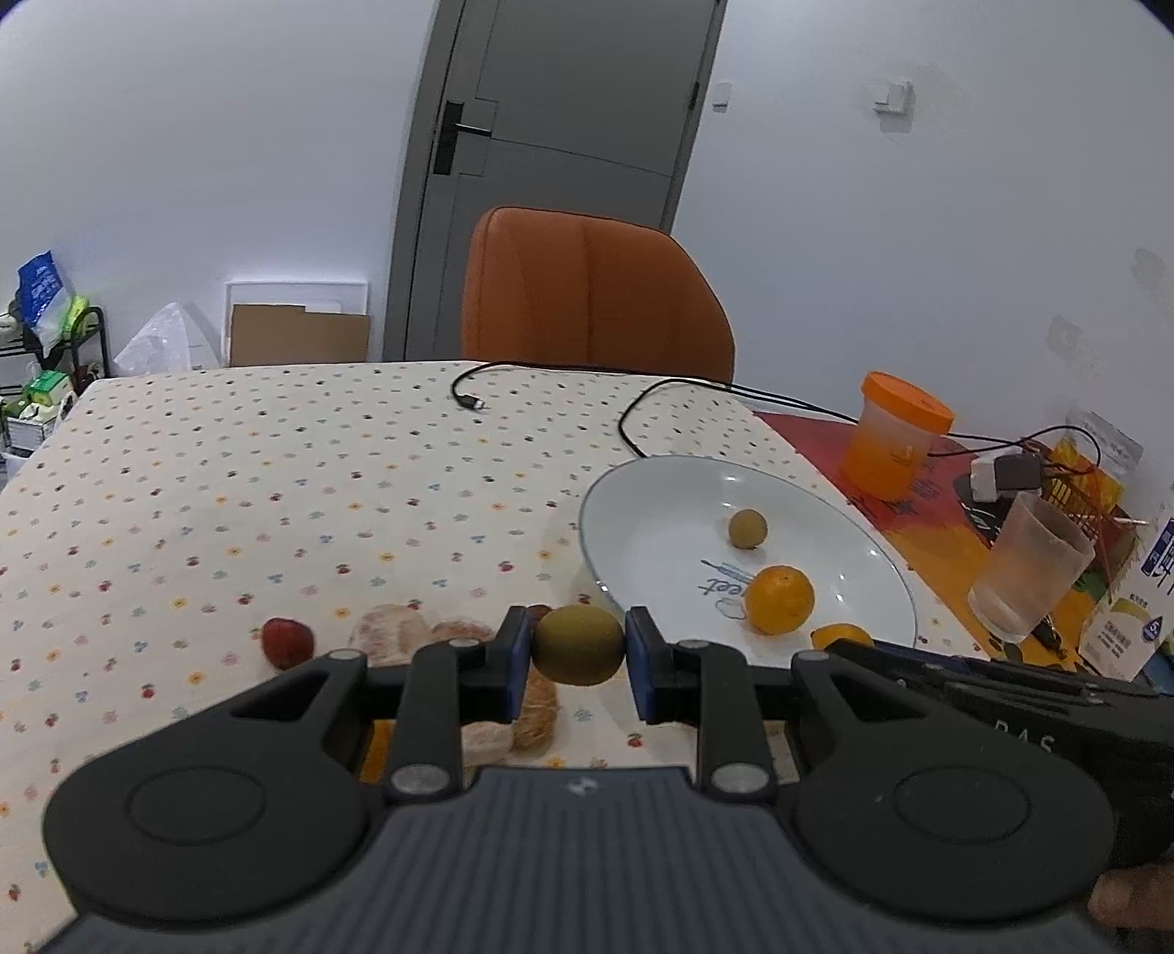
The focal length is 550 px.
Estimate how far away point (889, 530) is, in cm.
43.5
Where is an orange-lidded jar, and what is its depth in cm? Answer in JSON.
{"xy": [895, 437], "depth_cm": 45.0}
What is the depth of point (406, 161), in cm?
129.5
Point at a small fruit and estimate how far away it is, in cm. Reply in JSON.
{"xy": [748, 529], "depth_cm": 33.8}
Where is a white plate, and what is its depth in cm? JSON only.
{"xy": [646, 507], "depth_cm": 33.4}
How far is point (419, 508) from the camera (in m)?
0.32
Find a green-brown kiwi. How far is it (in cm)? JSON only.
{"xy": [577, 645], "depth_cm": 13.0}
